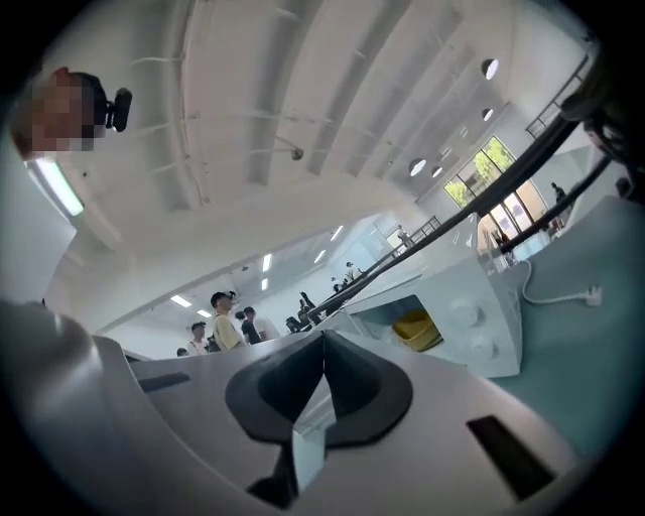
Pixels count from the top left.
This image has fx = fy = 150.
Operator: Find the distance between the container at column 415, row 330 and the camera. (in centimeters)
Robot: approximately 40 cm
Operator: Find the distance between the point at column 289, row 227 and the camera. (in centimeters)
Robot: approximately 264 cm
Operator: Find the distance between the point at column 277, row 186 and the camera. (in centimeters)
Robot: approximately 295 cm
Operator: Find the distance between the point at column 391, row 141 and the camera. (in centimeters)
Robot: approximately 339 cm
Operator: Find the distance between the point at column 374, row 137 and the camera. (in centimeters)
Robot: approximately 316 cm
